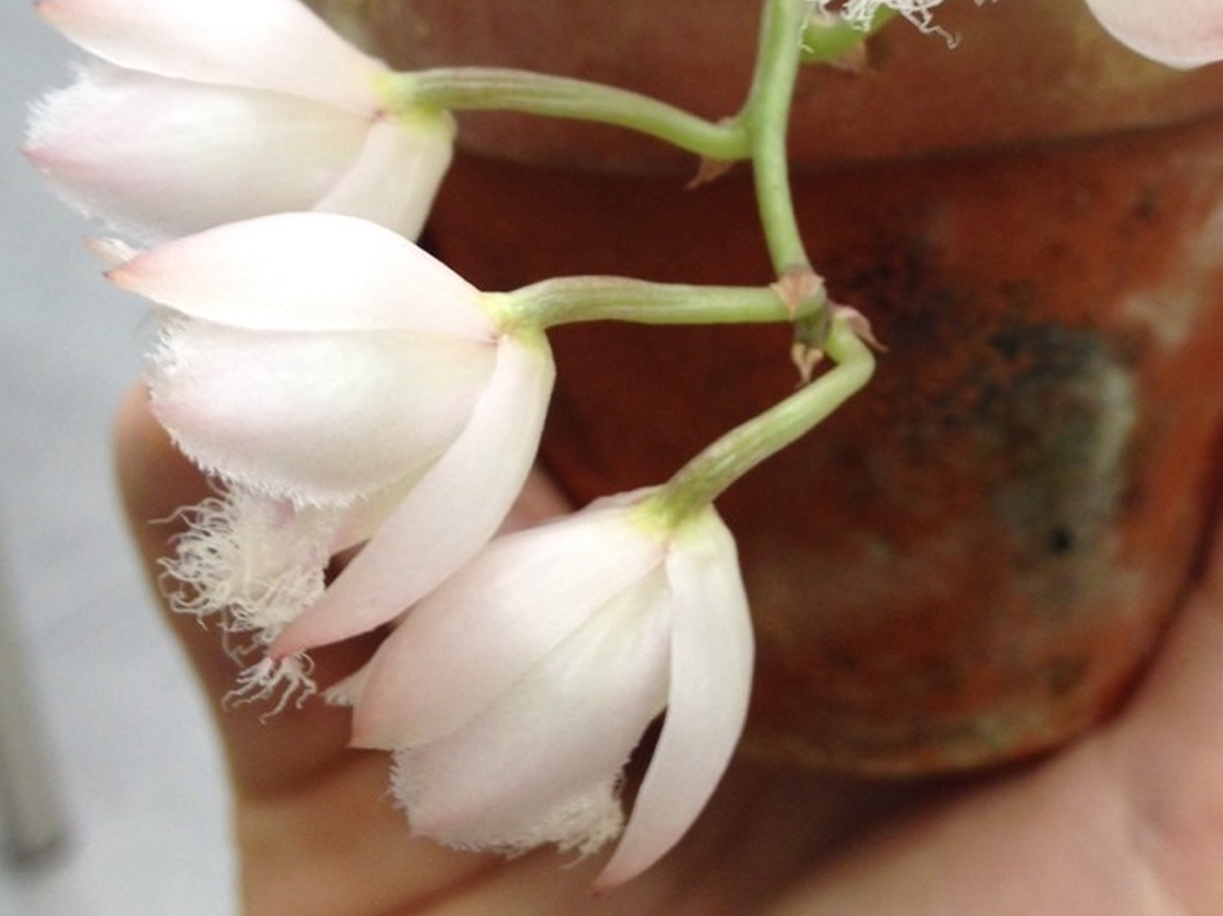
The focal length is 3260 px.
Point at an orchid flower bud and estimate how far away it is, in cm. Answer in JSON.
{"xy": [337, 418], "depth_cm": 19.6}
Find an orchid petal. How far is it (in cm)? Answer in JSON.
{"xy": [691, 693], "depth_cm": 20.5}
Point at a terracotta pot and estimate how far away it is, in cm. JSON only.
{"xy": [961, 266], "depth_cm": 25.5}
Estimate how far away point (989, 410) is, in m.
0.263
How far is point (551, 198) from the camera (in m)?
0.254
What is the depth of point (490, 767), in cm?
20.2
